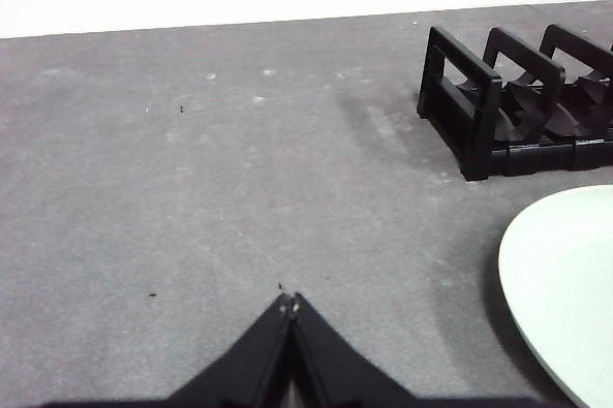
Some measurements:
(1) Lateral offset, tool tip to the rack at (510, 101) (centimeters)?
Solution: 17.8 cm right
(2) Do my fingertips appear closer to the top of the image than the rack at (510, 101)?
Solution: no
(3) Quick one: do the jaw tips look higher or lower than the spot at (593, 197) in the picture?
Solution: lower
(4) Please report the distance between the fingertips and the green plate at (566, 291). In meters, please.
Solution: 0.188 m
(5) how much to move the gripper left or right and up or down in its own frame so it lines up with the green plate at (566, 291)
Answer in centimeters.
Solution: 14.6 cm right and 5.4 cm down
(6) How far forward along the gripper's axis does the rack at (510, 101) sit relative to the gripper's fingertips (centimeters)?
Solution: 27.4 cm
